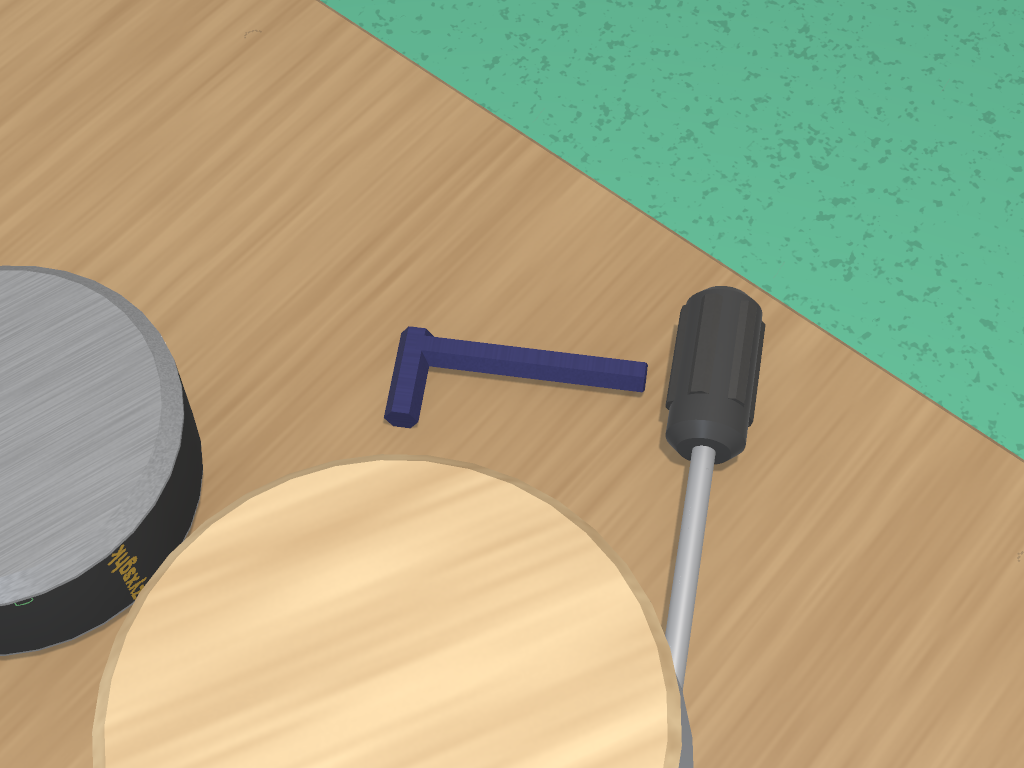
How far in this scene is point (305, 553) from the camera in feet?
0.74

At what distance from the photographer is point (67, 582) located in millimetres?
341

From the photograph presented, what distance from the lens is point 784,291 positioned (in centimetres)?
123.3

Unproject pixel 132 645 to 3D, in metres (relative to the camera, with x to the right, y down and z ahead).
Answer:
(-0.050, 0.035, 0.218)

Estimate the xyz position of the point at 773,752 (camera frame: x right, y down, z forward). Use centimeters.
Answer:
(5.6, 7.9, 35.3)

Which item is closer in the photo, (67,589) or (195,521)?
(67,589)

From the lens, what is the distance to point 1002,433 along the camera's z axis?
1.17m

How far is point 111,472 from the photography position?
1.141 ft

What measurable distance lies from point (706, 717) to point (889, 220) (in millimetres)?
962

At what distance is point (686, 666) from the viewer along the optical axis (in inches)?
14.30

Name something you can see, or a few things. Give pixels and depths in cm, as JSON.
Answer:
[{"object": "screwdriver", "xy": [707, 424], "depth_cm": 37.3}]

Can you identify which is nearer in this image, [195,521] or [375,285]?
[195,521]

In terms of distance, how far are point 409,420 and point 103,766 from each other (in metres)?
0.19

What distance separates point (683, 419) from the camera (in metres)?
0.38

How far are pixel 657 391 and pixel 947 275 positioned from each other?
89.5 cm

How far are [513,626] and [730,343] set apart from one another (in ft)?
0.58

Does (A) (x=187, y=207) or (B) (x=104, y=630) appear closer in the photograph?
(B) (x=104, y=630)

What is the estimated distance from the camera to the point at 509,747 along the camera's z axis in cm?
21.1
